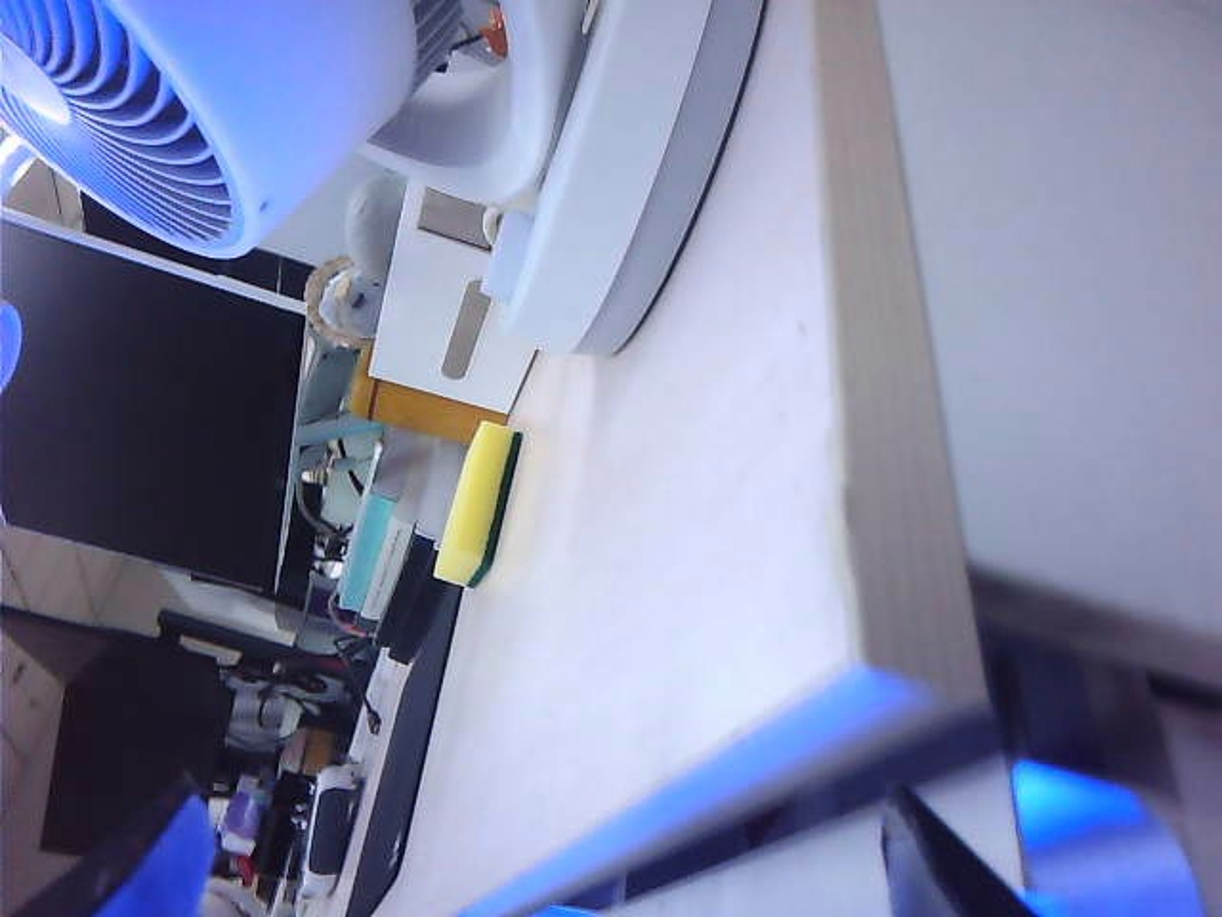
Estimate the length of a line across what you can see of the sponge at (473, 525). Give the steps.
True size ≈ 11.4 cm
Opposite edges: (458, 583), (501, 426)
Size in the image = √((501 − 458)² + (583 − 426)²) = 163 px
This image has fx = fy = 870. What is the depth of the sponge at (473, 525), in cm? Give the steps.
Depth = focal length × true size ÷ size in the image = 870 × 11.4 ÷ 163 = 60.8 cm
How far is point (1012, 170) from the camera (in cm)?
19.7
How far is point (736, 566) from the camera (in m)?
0.192
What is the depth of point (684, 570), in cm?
22.3
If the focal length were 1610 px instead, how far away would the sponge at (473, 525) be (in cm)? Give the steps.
Depth = focal length × true size ÷ size in the image = 1610 × 11.4 ÷ 163 = 112.6 cm
